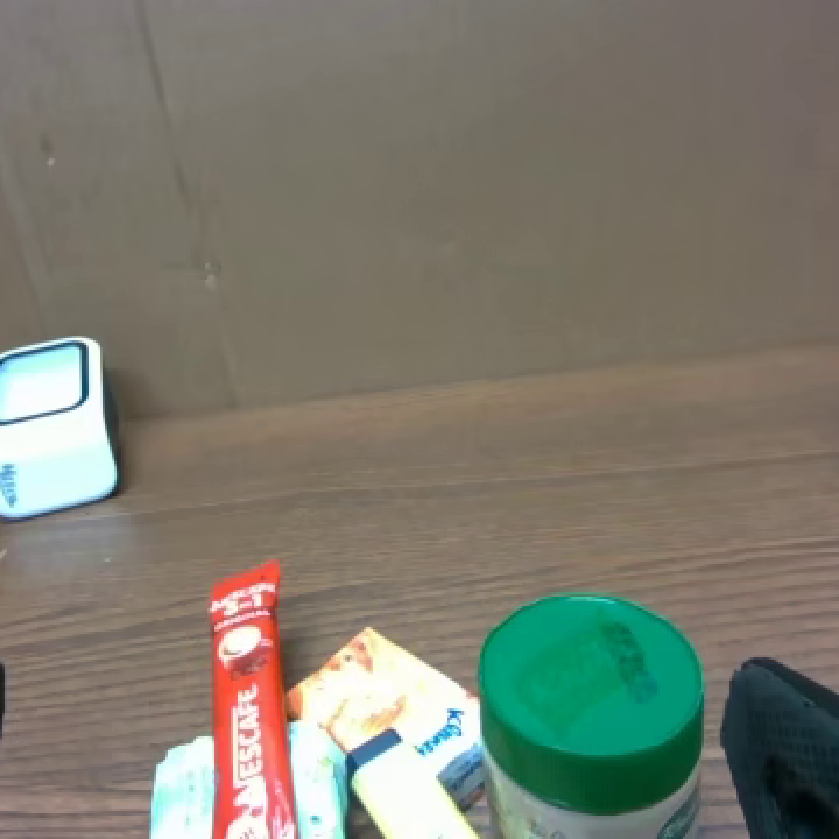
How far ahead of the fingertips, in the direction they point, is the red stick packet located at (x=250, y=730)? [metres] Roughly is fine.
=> 0.13 metres more.
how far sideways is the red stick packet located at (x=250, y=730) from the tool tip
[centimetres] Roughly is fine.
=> 4 centimetres left or so.
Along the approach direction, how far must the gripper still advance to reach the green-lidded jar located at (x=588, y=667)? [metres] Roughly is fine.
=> That'd be 0.10 metres.
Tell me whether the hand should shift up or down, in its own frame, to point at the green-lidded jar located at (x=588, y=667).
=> Shift down.
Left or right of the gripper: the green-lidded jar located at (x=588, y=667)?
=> Right for the green-lidded jar located at (x=588, y=667).
